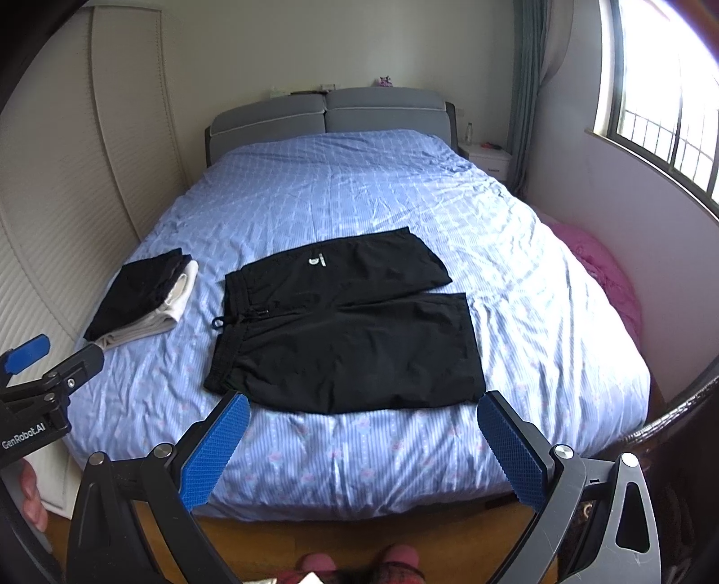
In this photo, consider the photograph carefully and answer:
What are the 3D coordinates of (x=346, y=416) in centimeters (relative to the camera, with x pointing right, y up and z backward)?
(-2.7, -17.5, -43.2)

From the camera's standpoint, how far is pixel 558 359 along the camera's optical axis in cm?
48.5

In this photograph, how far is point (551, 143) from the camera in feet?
4.584

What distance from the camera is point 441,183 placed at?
3.562 feet

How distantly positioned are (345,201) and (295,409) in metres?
0.764

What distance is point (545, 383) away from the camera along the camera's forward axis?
0.460m

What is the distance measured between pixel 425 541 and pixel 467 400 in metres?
0.548

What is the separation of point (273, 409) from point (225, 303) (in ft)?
0.977

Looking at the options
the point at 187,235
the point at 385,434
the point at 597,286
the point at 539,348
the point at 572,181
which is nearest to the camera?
the point at 385,434

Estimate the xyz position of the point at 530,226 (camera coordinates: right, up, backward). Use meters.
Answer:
(0.613, 0.305, -0.849)

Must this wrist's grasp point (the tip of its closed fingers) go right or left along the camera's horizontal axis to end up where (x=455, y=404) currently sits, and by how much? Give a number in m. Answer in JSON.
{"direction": "right", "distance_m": 0.157}

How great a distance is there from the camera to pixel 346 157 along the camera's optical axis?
1341 millimetres

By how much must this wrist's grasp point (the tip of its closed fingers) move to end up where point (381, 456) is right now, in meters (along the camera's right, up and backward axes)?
(0.029, -0.199, -0.274)

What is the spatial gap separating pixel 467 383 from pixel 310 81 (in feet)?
7.603

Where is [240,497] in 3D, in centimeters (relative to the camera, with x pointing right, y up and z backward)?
(-21.9, -33.5, -37.8)

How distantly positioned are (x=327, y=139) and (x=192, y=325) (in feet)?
4.711

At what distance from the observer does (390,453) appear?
408 mm

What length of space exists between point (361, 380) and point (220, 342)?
0.295 m

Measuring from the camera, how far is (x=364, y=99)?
5.155ft

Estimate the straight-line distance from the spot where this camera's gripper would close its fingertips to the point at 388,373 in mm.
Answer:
358

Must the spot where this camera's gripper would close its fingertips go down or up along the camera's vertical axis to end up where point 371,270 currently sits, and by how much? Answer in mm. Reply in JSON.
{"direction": "up", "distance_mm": 131}

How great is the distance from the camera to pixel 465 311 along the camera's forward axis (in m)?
0.568

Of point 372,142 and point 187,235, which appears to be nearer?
point 187,235

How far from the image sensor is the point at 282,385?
1.498 ft

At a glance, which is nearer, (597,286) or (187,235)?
(597,286)

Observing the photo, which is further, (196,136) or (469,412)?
(196,136)

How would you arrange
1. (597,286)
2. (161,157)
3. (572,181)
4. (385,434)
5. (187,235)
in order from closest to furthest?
(385,434) < (597,286) < (187,235) < (572,181) < (161,157)
